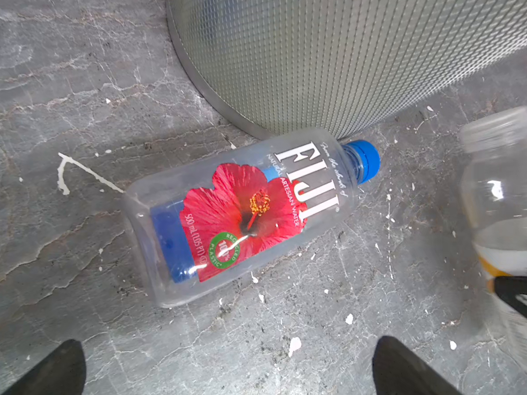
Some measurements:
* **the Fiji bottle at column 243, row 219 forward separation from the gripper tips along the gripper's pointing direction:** 61 mm.
